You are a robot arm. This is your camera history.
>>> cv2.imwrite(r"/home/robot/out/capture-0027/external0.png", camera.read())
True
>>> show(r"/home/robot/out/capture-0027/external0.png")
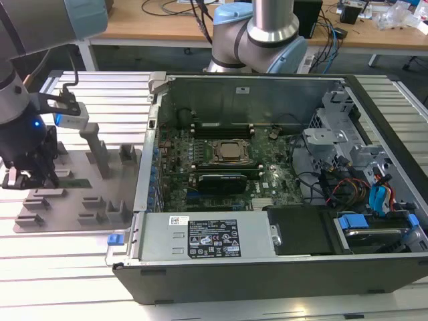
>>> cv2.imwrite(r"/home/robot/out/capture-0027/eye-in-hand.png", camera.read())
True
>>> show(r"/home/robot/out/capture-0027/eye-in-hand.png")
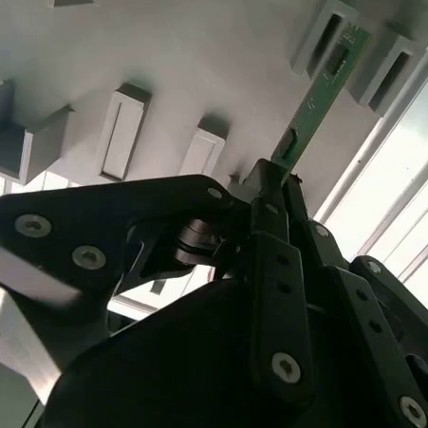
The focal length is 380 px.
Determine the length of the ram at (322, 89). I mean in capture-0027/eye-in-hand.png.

62 mm

